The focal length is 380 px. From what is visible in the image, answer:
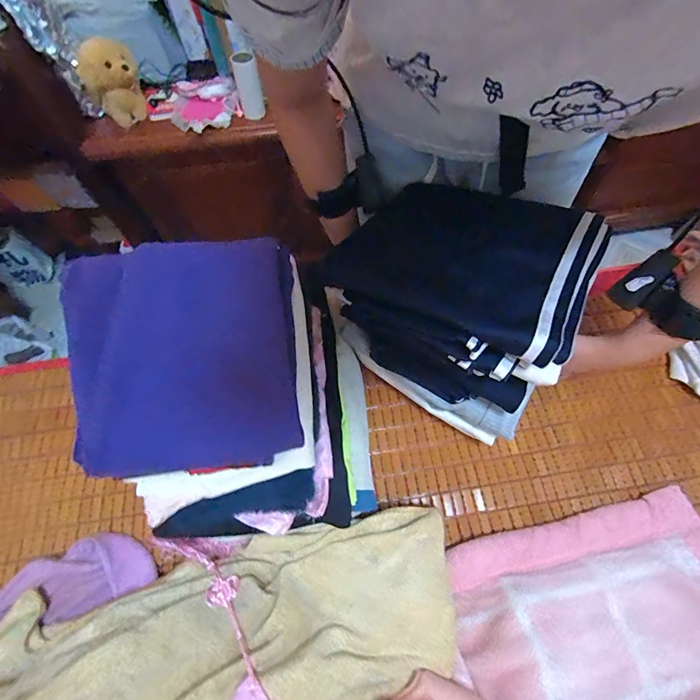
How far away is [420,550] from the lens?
0.429 metres

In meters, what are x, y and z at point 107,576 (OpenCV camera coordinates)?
(-0.291, 0.271, 0.454)

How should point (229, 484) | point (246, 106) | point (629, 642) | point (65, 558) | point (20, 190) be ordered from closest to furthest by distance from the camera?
point (229, 484) < point (629, 642) < point (65, 558) < point (246, 106) < point (20, 190)

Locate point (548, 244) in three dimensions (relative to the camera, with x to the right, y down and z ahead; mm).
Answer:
(216, -115, 411)

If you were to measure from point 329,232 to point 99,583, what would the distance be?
517mm

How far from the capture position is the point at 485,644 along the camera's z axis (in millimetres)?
406

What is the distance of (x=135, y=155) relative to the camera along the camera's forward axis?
745 mm

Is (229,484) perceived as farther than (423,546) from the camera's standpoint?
No

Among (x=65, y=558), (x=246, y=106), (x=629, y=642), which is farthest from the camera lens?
(x=246, y=106)

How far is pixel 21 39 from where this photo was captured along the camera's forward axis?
0.623 metres

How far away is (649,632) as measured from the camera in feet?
1.354

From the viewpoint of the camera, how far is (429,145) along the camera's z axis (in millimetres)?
464

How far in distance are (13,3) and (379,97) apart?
0.658 metres

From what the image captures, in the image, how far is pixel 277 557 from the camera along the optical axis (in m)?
0.448

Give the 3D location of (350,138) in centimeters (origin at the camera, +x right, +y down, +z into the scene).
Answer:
(0.0, -26.2, 46.9)

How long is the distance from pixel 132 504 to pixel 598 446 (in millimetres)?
644

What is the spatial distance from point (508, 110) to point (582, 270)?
0.178 m

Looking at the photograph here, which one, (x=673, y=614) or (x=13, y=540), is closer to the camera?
(x=673, y=614)

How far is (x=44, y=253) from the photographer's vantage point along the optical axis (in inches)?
48.61

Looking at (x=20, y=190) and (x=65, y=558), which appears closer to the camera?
(x=65, y=558)

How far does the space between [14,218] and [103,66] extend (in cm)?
72.0

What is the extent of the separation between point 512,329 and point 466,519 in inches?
11.06

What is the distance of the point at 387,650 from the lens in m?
0.385
